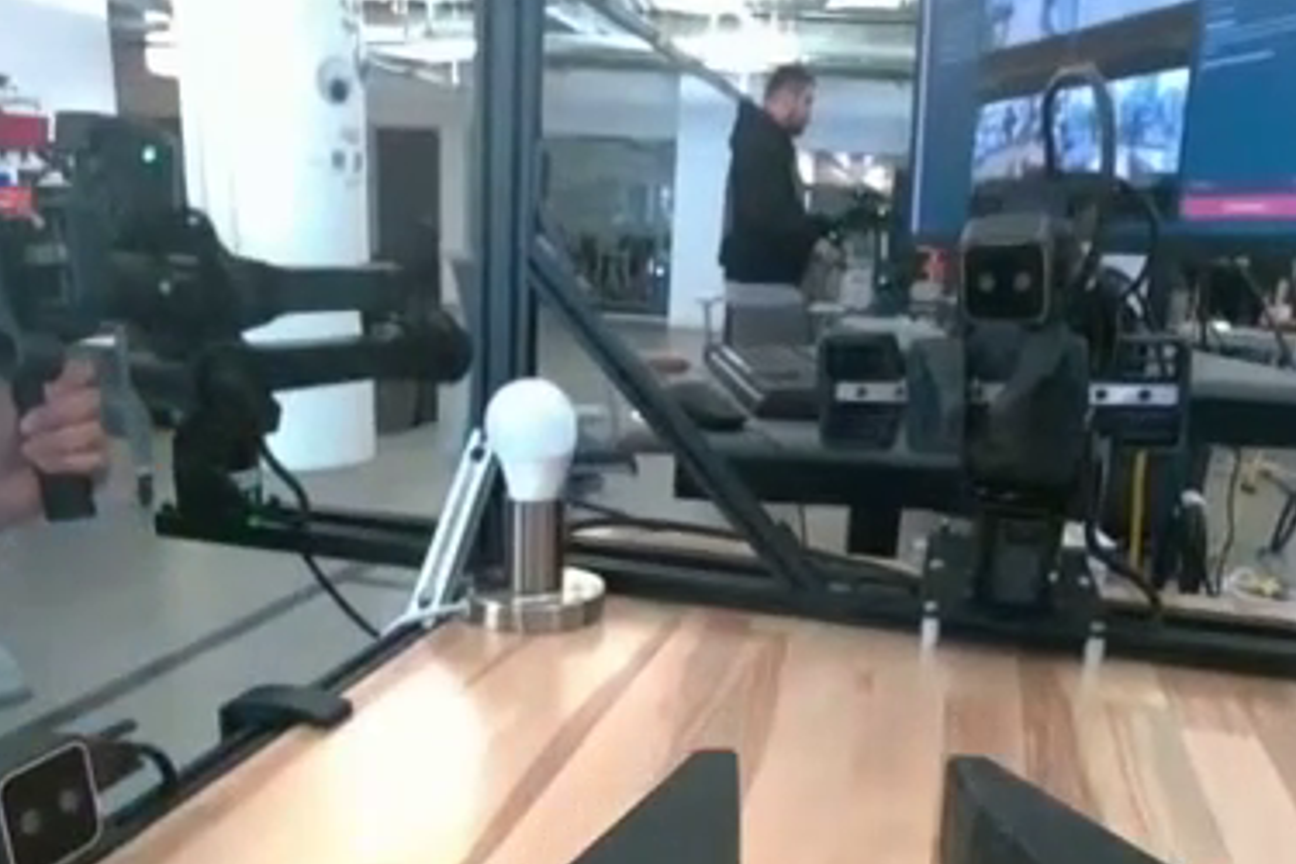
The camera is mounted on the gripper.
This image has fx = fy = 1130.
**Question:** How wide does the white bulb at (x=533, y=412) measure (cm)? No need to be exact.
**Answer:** 6 centimeters

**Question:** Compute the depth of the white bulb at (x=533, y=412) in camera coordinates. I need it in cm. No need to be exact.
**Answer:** 72 centimeters

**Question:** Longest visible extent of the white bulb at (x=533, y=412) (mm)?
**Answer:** 78 millimeters

